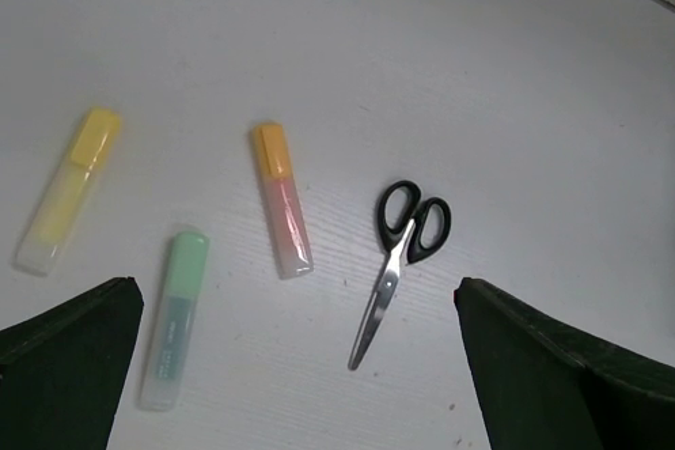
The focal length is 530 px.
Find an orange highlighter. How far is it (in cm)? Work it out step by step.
Pixel: (270, 147)
Edge pixels: (265, 123), (297, 275)
Span in pixels = √((297 - 265)² + (275 - 123)²) = 155 px
True span ≈ 11.6 cm
Depth = focal length × true span / span in pixels = 530 × 11.6 / 155 = 39.7 cm
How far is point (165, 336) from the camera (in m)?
0.349
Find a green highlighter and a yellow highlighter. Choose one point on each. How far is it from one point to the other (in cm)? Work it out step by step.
Green highlighter: at (184, 278), depth ≈ 35.7 cm
Yellow highlighter: at (53, 219), depth ≈ 34.4 cm
Gap in the image plane ≈ 9.1 cm
Depth gap = 35.7 - 34.4 = 1.3 cm
Straight-line distance = √(gap in the image plane² + depth gap²) = √(9.1² + 1.3²) = 9.2 cm
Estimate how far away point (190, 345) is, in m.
0.364
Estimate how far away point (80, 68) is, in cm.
37.5
